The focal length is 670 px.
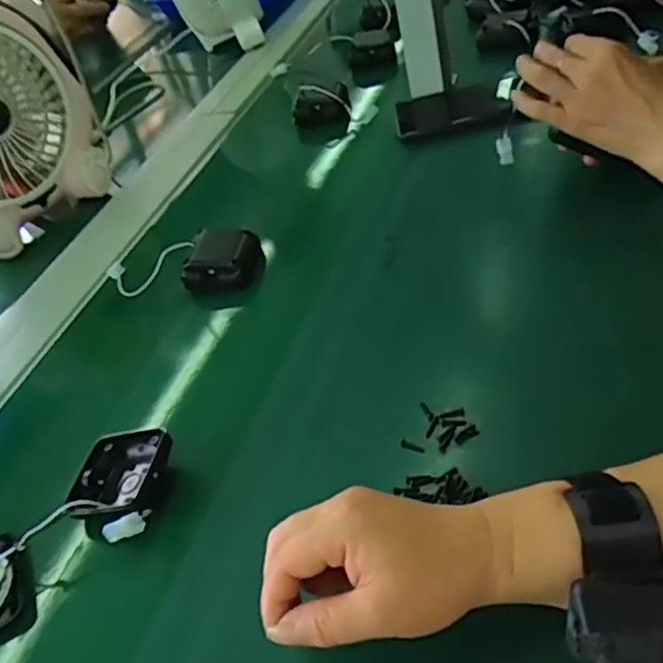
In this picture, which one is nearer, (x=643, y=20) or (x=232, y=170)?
(x=643, y=20)

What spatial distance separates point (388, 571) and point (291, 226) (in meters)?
1.138

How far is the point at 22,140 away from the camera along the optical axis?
0.871m

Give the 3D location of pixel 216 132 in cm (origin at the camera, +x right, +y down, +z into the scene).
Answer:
(-16.4, -28.4, 95.5)

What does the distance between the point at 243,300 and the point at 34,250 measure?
1.094 feet

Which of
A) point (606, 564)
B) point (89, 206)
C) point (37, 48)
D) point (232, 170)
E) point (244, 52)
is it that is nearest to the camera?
point (606, 564)

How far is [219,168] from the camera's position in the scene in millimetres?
1273

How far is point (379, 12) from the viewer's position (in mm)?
1030

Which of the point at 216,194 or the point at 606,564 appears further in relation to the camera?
the point at 216,194

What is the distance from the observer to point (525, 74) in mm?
567

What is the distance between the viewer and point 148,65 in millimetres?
1434

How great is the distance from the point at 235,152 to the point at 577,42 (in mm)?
795

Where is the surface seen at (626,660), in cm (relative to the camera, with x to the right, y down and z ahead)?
(12.0, 13.4, 27.2)

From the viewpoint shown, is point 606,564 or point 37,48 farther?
point 37,48

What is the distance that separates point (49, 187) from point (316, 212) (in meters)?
0.604

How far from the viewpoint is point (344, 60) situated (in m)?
0.989

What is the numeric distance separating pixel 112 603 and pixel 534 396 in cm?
69.2

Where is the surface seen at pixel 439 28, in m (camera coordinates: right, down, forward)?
(0.127, -0.355, 0.786)

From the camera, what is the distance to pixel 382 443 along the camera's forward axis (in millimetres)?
1045

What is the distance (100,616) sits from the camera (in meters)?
0.416

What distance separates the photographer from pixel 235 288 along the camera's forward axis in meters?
0.636

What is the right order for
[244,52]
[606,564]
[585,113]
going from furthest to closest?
[244,52], [585,113], [606,564]

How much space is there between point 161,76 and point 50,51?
60.5cm
